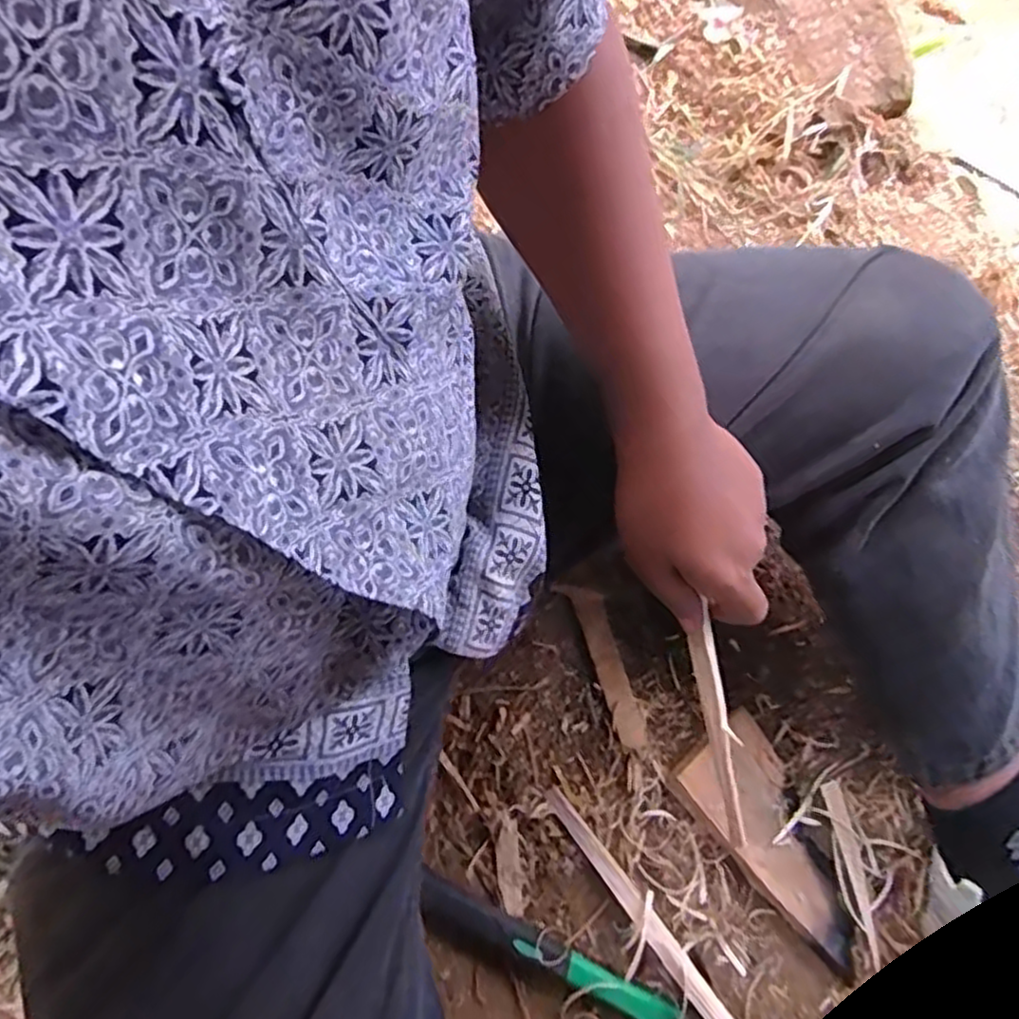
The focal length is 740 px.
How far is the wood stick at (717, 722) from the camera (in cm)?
50.0
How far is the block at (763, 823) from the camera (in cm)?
59.1
